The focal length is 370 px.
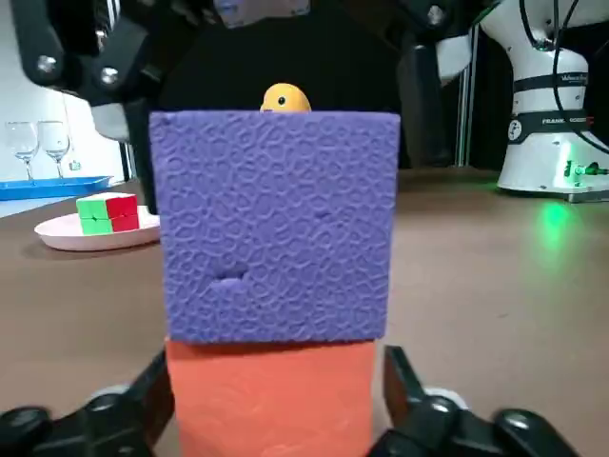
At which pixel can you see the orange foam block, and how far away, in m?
(272, 399), 0.108 m

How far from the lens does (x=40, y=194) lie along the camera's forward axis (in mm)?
959

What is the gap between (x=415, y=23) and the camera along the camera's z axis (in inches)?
6.17

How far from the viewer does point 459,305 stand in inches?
10.18

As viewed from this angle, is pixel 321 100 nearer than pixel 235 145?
No

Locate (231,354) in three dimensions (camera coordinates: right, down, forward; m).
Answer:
(-0.021, 0.035, 0.106)

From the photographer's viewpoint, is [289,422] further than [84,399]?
No

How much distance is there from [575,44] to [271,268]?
2.593 feet

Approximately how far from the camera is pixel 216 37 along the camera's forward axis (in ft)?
3.952

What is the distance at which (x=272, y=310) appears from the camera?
10.0 centimetres

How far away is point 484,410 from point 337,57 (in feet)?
4.161

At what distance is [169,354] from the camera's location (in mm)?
105

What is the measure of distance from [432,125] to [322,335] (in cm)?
11.2

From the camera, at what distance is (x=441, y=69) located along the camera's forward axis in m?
0.165

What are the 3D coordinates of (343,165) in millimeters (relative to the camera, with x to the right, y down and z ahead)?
(9, -17, 93)

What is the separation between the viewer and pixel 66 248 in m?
0.420

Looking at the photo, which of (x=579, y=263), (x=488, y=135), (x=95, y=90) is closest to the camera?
(x=95, y=90)

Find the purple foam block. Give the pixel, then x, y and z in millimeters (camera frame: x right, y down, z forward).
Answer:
[276, 223], at (-8, -3, 96)

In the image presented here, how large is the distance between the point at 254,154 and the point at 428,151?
0.105m
